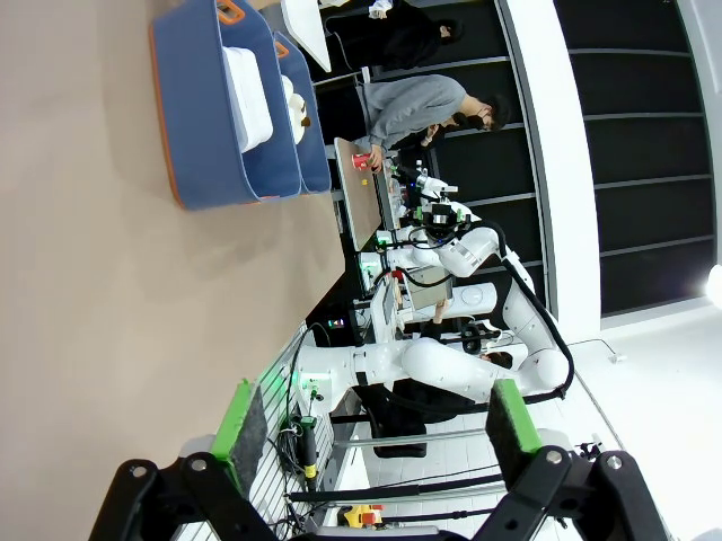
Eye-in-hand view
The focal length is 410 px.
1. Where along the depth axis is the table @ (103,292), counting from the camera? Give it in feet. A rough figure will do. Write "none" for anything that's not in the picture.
1
